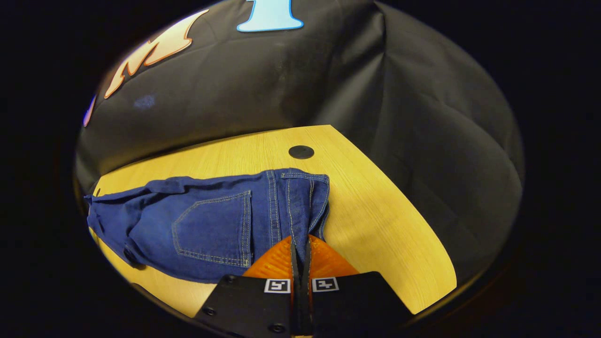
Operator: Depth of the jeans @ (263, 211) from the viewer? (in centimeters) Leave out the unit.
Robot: 18.4
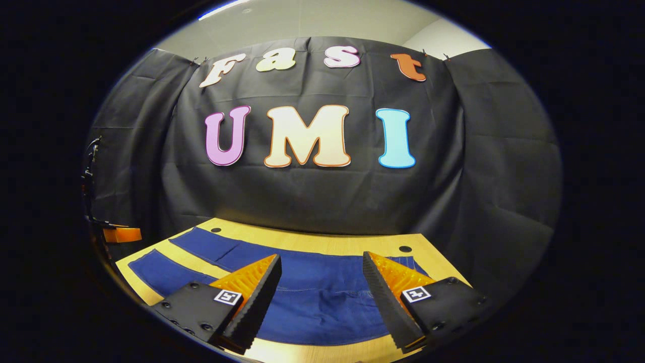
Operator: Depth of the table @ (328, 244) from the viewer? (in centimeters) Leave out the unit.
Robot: 61.2
